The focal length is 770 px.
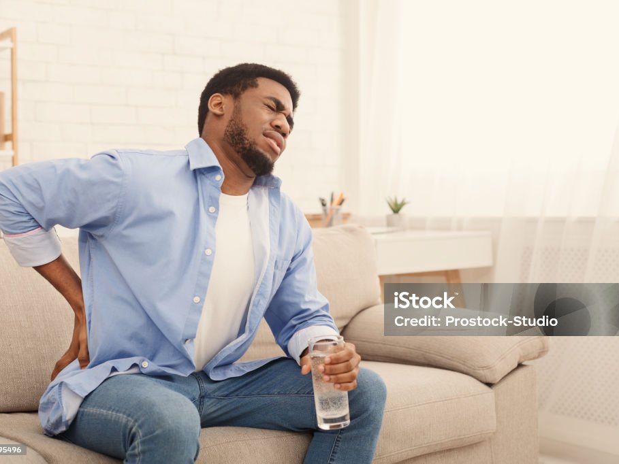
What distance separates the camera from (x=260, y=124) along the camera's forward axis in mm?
1746

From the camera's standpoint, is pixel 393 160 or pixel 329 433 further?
pixel 393 160

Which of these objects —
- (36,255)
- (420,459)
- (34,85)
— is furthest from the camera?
(34,85)

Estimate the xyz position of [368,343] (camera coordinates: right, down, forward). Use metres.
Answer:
(0.18, 0.34, 2.32)

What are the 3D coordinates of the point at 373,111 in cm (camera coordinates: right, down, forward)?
(32, -61, 388)

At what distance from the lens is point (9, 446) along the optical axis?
142cm

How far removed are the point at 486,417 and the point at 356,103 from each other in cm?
229

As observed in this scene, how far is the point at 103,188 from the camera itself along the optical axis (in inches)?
60.4

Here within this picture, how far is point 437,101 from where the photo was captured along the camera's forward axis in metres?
3.52

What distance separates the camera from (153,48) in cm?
354

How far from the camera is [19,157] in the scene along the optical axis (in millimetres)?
3255

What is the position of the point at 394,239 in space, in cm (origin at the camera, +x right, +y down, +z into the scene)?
(33, 3, 297)

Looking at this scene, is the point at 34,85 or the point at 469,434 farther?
the point at 34,85

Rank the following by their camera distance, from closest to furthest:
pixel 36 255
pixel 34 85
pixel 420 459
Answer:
1. pixel 36 255
2. pixel 420 459
3. pixel 34 85

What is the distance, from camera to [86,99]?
3370 mm

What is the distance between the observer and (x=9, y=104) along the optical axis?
3.23 metres

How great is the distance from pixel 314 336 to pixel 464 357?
0.62m

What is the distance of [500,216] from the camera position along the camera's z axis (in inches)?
126

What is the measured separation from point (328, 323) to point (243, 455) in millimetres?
369

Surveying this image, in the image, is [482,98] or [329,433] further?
[482,98]

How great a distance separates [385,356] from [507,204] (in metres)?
1.09

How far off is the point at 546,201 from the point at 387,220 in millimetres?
703

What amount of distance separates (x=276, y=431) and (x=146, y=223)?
0.53m
